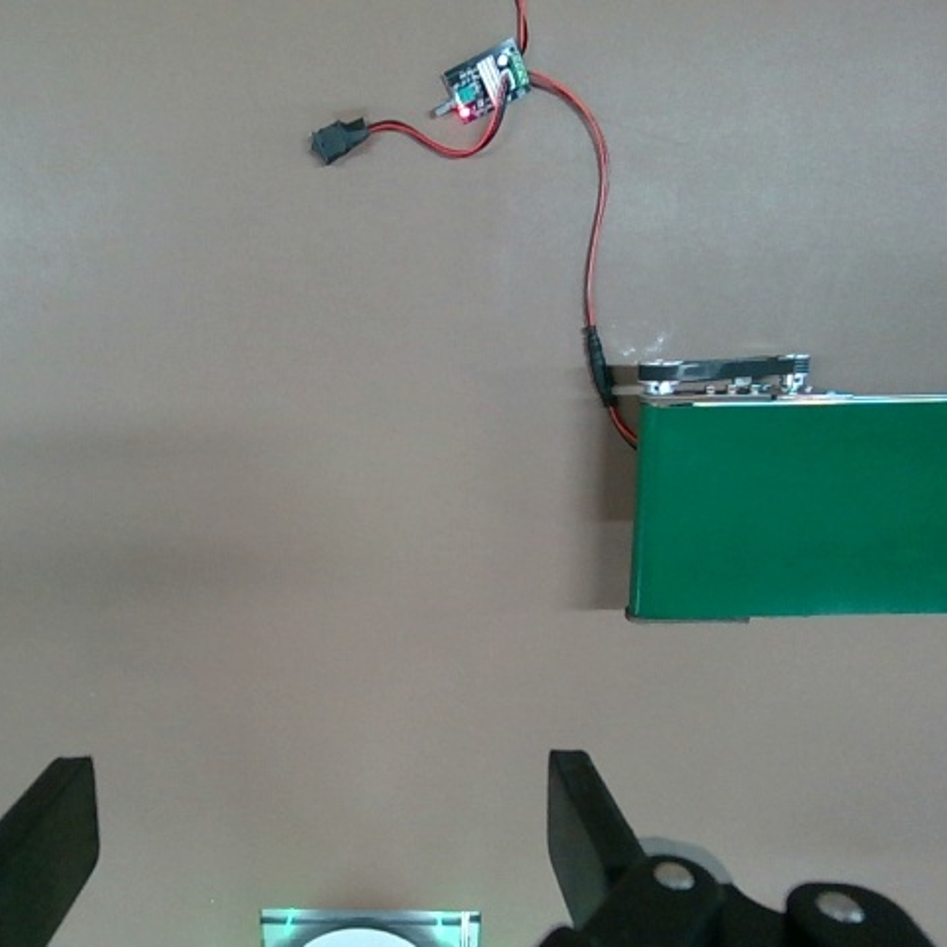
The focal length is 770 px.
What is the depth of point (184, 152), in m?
0.525
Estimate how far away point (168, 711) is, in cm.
63.2
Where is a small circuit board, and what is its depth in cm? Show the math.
Pixel: (476, 83)
Edges: (446, 101), (524, 62)
Size in the image = sqrt((524 - 446)^2 + (101 - 62)^2) = 87 px
Actual size ≈ 5.5 cm
Distance = focal length * actual size / size in the image = 770 * 5.5 / 87 = 48.7 cm
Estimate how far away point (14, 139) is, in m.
0.526
